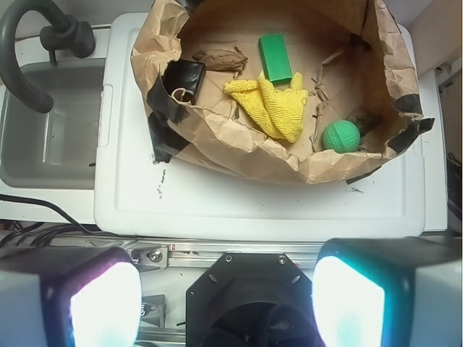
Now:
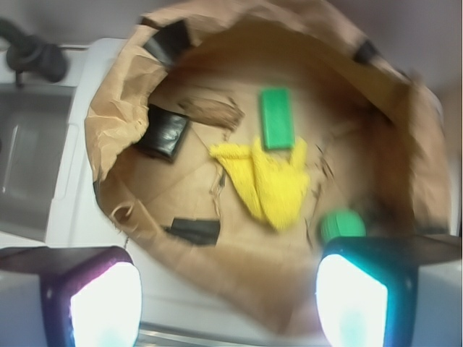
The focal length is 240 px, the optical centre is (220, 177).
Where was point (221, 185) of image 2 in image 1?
[236, 115]
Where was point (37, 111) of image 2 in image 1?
[72, 82]
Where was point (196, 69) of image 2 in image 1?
[204, 27]
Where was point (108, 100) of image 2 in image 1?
[150, 37]
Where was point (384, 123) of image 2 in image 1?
[363, 50]
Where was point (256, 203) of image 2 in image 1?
[267, 119]
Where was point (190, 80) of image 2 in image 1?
[200, 37]
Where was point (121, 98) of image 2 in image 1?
[160, 34]
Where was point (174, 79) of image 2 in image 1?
[187, 39]
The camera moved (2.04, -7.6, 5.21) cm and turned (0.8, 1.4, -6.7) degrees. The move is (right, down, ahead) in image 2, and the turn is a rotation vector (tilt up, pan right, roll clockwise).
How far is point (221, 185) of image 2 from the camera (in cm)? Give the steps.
In image 1: (236, 115)
Lens distortion: small
Without the rotation = (236, 115) rotated by (-0.8, -1.4, 6.7) degrees = (237, 121)
Disparity in y = 121 − 185 = -64 px
Pixels from centre = 121 − 177 = -56 px
Depth = (focal length × move down − pixels from centre × move ahead) ÷ disparity = (240 × (-7.6) − (-56) × 5.21) ÷ (-64) = (-1824 − (-291.76)) ÷ (-64) = -1532.24 ÷ (-64) = 23.9 cm
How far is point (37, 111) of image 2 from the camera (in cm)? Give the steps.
In image 1: (72, 82)
Lens distortion: too large to triangulate
Depth ≈ 27.5 cm
